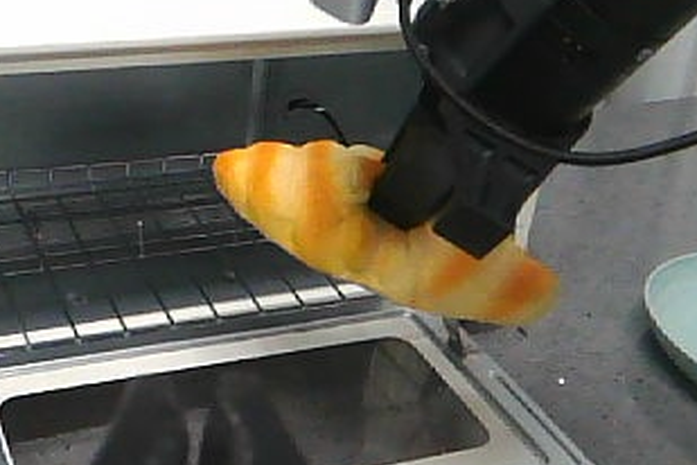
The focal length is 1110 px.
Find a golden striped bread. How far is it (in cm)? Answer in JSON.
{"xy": [305, 195], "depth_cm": 45.1}
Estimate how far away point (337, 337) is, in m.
0.589
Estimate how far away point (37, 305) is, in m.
0.584
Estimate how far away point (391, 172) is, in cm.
42.9
